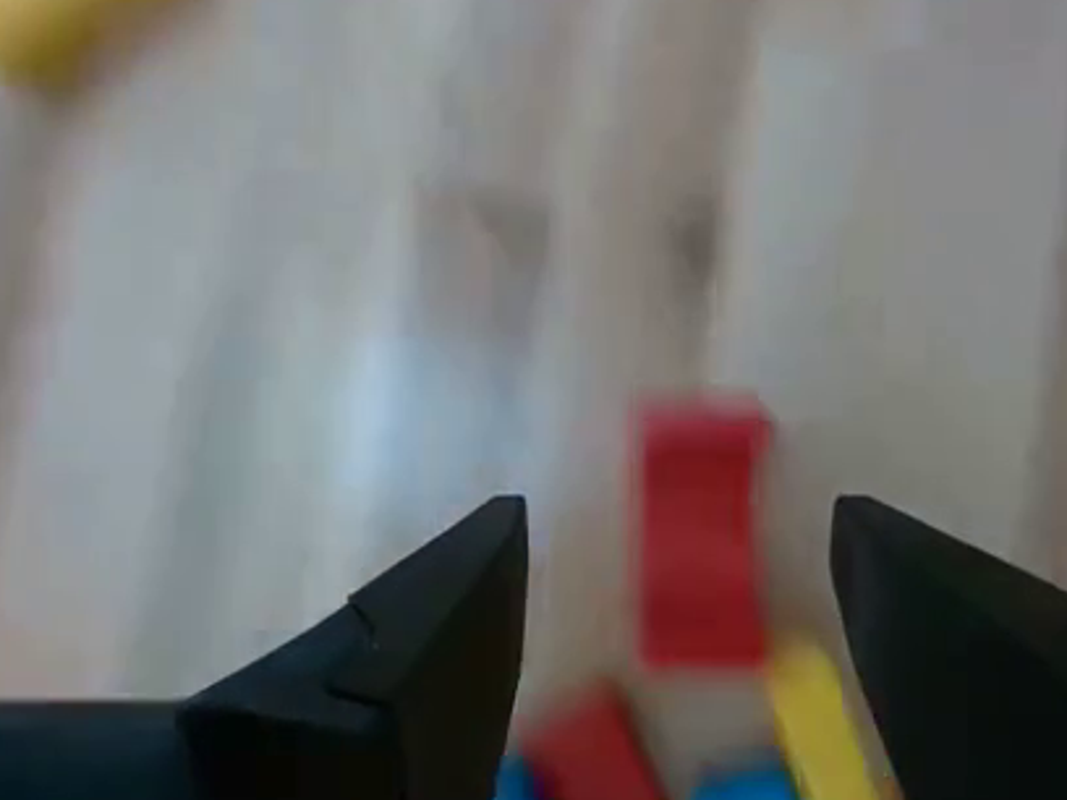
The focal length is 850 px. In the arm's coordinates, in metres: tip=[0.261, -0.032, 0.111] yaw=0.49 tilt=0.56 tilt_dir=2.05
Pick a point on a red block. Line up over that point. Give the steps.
Red block: at (702, 534)
Spot straight below the gripper: (641, 563)
Gap right in the image: about 0.014 m
Gap up in the image: about 0.007 m
Image right, in the arm's axes = (cos(yaw), sin(yaw)) = (cos(0.49), sin(0.49)) = (0.882, 0.471)
Image up, in the arm's axes = (-sin(yaw), cos(yaw)) = (-0.471, 0.882)
Move = gap right * image right + gap up * image up = 0.014 * (0.882, 0.471) + 0.007 * (-0.471, 0.882) = (0.009, 0.013) m
New position = tip + move = (0.261, -0.032) + (0.009, 0.013) = (0.270, -0.019) m
Distance to move = sqrt(0.009^2 + 0.013^2) = 0.016 m
Lined up to begin with (within 0.02 m)? 0.016 < 0.02, so yes
